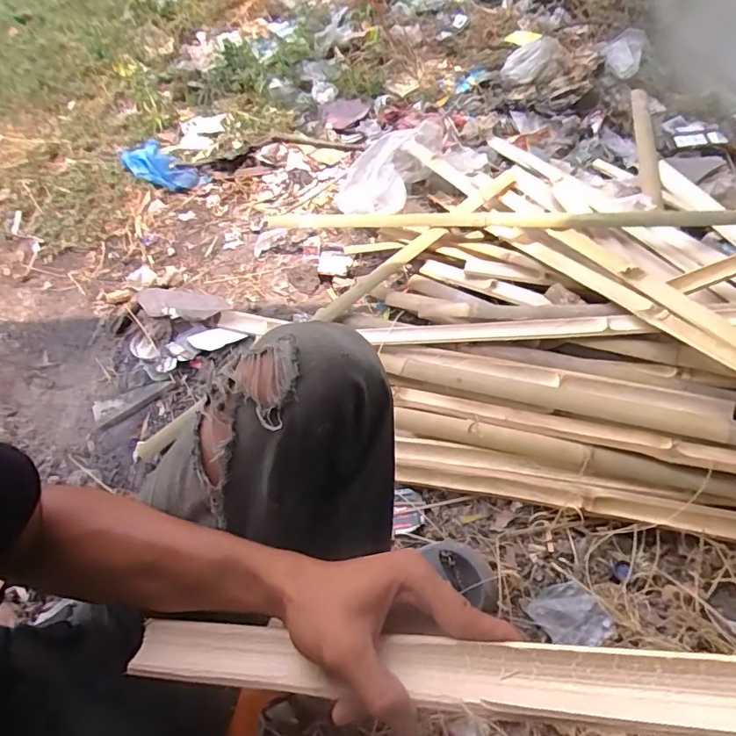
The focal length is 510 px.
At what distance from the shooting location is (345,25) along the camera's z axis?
1.537 meters

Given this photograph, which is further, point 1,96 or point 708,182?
point 1,96

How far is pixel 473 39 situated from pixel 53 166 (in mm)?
1243

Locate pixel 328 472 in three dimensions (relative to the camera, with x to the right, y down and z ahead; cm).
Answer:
(-3.2, 8.6, 42.2)

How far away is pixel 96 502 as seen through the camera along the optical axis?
1.339 ft

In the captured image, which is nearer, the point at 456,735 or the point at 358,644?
the point at 358,644

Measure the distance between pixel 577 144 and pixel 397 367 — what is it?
87.8 cm

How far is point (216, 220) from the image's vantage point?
1227 millimetres

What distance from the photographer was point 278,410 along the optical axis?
0.382m

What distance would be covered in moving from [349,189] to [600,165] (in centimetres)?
65.2

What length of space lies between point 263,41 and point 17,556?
1.641 metres

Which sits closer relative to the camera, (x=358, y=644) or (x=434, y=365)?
(x=358, y=644)

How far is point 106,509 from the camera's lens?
0.403 meters

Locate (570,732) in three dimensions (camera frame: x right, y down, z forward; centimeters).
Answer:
(23.9, 43.0, 60.3)

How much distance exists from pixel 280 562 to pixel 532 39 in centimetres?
165.9

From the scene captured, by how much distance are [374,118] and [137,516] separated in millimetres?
1277

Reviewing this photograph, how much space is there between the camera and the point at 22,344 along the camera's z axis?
1.030 metres

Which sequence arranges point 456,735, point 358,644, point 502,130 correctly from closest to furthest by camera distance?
1. point 358,644
2. point 456,735
3. point 502,130

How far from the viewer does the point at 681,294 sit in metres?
0.831

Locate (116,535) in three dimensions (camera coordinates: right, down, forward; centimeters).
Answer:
(-18.8, 12.5, 38.1)

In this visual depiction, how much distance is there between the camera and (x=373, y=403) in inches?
16.31

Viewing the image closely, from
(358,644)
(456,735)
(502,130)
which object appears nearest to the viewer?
(358,644)

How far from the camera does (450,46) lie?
152.1 cm
